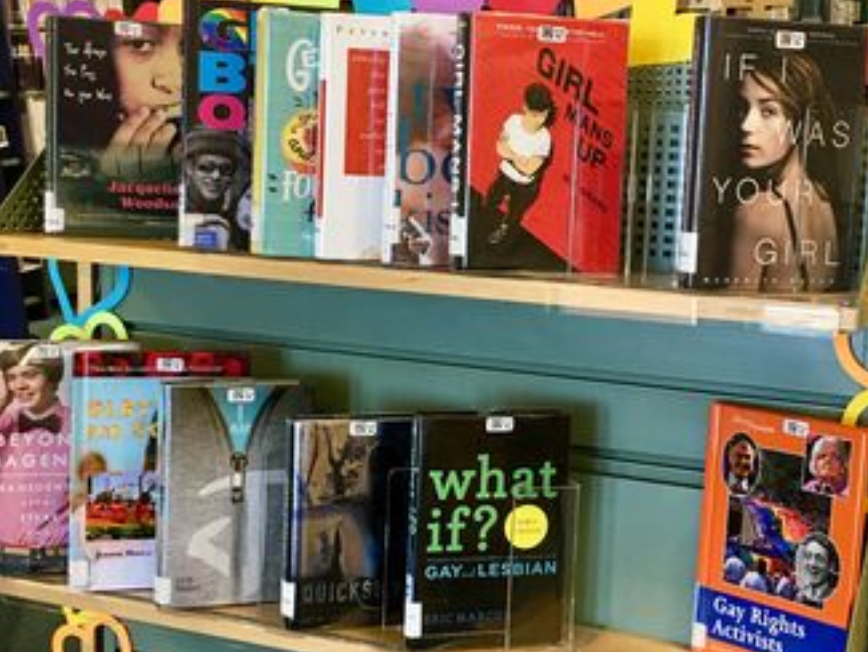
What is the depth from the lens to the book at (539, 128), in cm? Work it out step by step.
Edge pixels: (548, 17), (529, 275)
Physical size parallel to the image plane ≈ 29.0 cm
Apparent size = √((548 - 529)² + (275 - 17)²) = 259 px
Focal length ≈ 1400 px
Distance = focal length × physical size / apparent size = 1400 × 29.0 / 259 = 156.8 cm
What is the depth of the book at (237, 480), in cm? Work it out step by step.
Edge pixels: (233, 379), (223, 607)
Physical size parallel to the image plane ≈ 30.1 cm
Apparent size = √((233 - 223)² + (607 - 379)²) = 228 px
Distance = focal length × physical size / apparent size = 1400 × 30.1 / 228 = 184.8 cm
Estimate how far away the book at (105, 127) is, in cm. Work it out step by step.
Edge pixels: (115, 20), (113, 236)
Physical size parallel to the image plane ≈ 29.4 cm
Apparent size = √((115 - 113)² + (236 - 20)²) = 216 px
Distance = focal length × physical size / apparent size = 1400 × 29.4 / 216 = 190.6 cm
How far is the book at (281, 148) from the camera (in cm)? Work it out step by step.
Edge pixels: (289, 9), (282, 259)
Physical size parallel to the image plane ≈ 31.0 cm
Apparent size = √((289 - 282)² + (259 - 9)²) = 250 px
Distance = focal length × physical size / apparent size = 1400 × 31.0 / 250 = 173.6 cm
